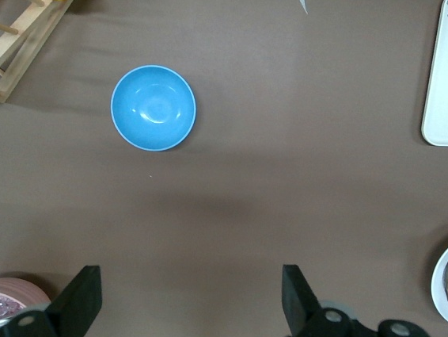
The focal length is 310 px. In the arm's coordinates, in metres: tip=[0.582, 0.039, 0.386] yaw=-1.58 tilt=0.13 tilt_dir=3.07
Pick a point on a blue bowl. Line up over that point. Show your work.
Blue bowl: at (152, 99)
Spot straight below the gripper: (208, 142)
Gap right in the picture ≈ -0.093 m
Gap up in the picture ≈ 0.077 m
Picture right, in the arm's axes = (cos(yaw), sin(yaw)) = (cos(-1.58), sin(-1.58)) = (-0.009, -1.000)
Picture up, in the arm's axes = (-sin(yaw), cos(yaw)) = (1.000, -0.009)
Move = gap right * picture right + gap up * picture up = -0.093 * (-0.009, -1.000) + 0.077 * (1.000, -0.009) = (0.078, 0.092) m
New position = tip + move = (0.582, 0.039) + (0.078, 0.092) = (0.660, 0.131) m
Distance to move = sqrt(0.078^2 + 0.092^2) = 0.121 m
Lined up already (within 0.02 m)? 0.121 >= 0.02, so no
